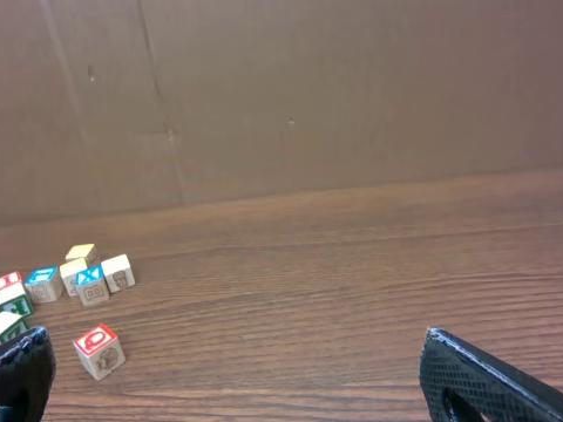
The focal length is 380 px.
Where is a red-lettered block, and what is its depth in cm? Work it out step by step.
Position in the image: (99, 345)
Endpoints: (88, 333), (112, 369)
Span in the image = √((112 − 88)² + (369 − 333)²) = 43 px
Physical span ≈ 3.9 cm
Distance = focal length × physical span ÷ span in the image = 380 × 3.9 ÷ 43 = 34.5 cm
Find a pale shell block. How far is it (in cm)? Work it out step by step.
Position in the image: (116, 267)
Endpoints: (113, 258), (123, 288)
Span in the image = √((123 − 113)² + (288 − 258)²) = 32 px
Physical span ≈ 3.8 cm
Distance = focal length × physical span ÷ span in the image = 380 × 3.8 ÷ 32 = 45.1 cm
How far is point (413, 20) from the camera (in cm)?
51.1
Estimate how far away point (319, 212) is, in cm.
55.9
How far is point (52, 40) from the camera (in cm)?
56.2
